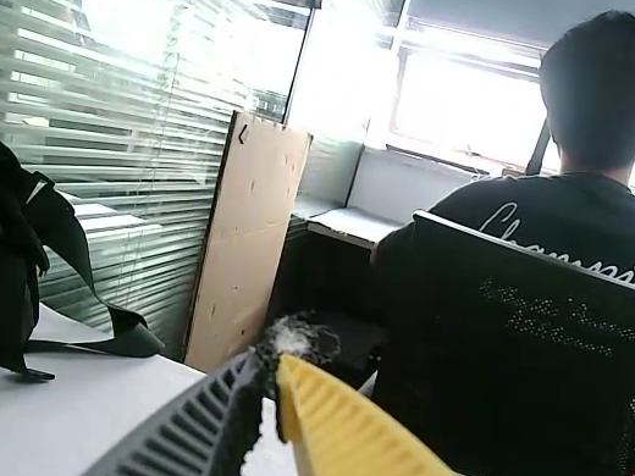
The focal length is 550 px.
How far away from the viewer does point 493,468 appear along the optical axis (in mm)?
626

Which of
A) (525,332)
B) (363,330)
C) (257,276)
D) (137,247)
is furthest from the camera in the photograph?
(363,330)

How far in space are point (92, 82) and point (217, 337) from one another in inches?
27.95

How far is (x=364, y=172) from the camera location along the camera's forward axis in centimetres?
222.8

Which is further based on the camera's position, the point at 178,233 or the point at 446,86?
the point at 446,86

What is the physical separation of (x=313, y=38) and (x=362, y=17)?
15.18 inches

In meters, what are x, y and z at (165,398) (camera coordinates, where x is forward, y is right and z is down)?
(0.476, -0.133, 0.140)

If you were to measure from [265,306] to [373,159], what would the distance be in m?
0.915

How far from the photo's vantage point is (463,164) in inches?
85.56

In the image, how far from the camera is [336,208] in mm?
2080

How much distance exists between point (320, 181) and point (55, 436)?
1435 mm

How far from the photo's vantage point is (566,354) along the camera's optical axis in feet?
1.827

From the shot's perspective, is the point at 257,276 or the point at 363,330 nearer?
the point at 257,276

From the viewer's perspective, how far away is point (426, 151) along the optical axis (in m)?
2.210

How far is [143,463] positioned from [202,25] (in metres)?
0.890

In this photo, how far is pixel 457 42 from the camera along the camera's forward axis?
6.776 ft

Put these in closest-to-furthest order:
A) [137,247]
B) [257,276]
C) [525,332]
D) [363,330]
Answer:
1. [525,332]
2. [137,247]
3. [257,276]
4. [363,330]

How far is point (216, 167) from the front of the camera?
106.0cm

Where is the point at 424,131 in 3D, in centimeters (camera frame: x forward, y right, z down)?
(221.0, 42.4, -42.4)

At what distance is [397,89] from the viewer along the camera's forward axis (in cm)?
221.8

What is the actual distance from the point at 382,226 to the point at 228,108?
1036 millimetres

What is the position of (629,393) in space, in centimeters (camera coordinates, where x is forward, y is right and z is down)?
(55.3, 30.9, 15.4)

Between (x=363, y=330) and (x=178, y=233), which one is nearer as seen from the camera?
(x=178, y=233)
